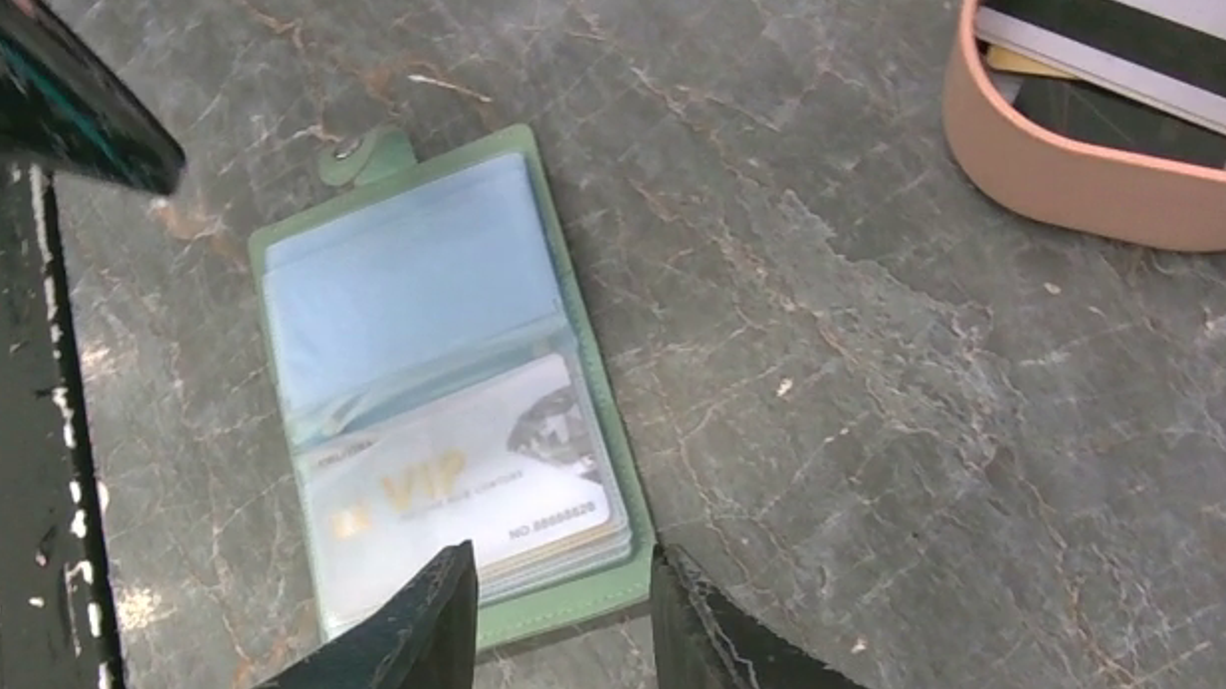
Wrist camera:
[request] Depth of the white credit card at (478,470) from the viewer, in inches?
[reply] approx. 9.7 inches
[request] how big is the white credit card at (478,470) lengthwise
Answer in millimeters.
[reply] approx. 92 millimeters
